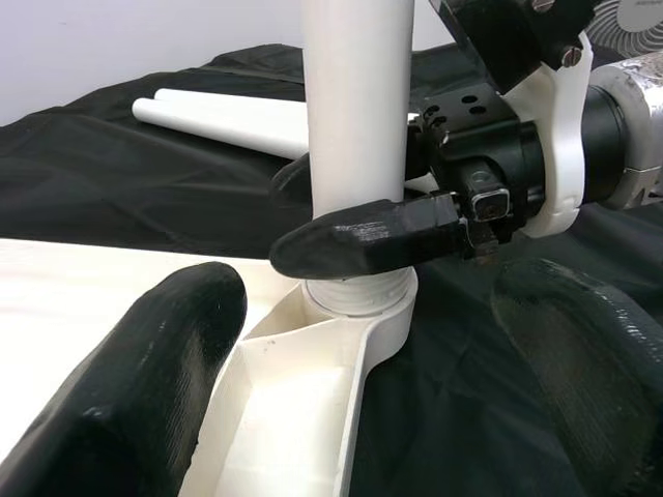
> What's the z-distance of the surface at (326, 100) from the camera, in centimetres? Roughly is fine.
About 14 cm.
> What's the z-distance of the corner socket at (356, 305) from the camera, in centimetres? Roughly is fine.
About 18 cm.
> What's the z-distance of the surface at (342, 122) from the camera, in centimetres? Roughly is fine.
About 14 cm.
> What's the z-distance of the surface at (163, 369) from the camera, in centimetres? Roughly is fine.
About 6 cm.
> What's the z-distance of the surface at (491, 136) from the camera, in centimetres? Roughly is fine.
About 15 cm.
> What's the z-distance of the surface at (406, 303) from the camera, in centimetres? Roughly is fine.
About 18 cm.
